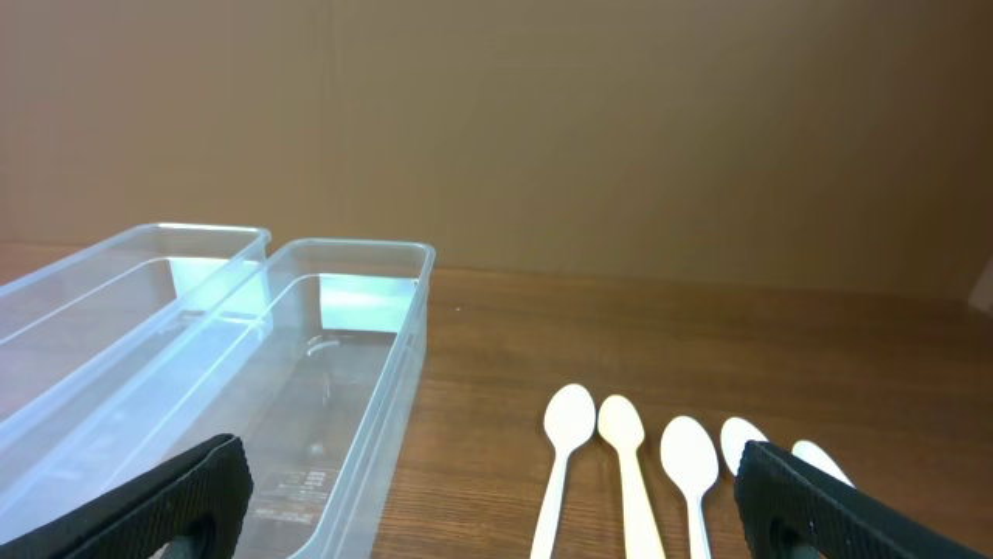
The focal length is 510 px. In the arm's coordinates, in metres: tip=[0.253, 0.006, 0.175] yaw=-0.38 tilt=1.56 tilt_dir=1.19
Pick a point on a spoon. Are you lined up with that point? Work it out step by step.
Spoon: pixel (570, 413)
Where the gripper would land if it went straight down: below the picture
Offset right in the picture: about 0.066 m
Offset up in the picture: about 0.230 m
Picture right, in the arm's axes = (cos(yaw), sin(yaw)) = (cos(-0.38), sin(-0.38)) = (0.929, -0.371)
Picture up, in the arm's axes = (-sin(yaw), cos(yaw)) = (0.371, 0.929)
Move = offset right * picture right + offset up * picture up = 0.066 * (0.929, -0.371) + 0.230 * (0.371, 0.929) = (0.147, 0.189) m
New position = tip + move = (0.253, 0.006) + (0.147, 0.189) = (0.400, 0.195) m
Distance to move = sqrt(0.147^2 + 0.189^2) = 0.239 m
Lined up (within 0.02 m)? 0.239 >= 0.02, so no
